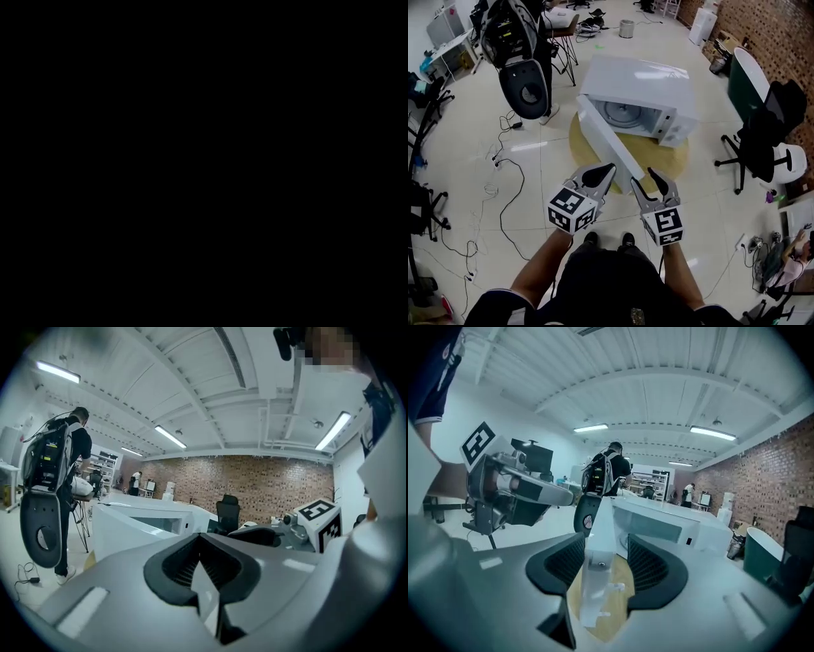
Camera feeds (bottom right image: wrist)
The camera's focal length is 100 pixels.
Prompt: How far away from the viewer does the point at (641,465) sit? Roughly is fine.
Response: 4.7 m

Prompt: I'd like the distance from the camera to the point at (546,415). Roughly is fine.
Response: 2.5 m

Prompt: Would the point at (592,448) be more than 12 m from the camera in this shot?
Response: No

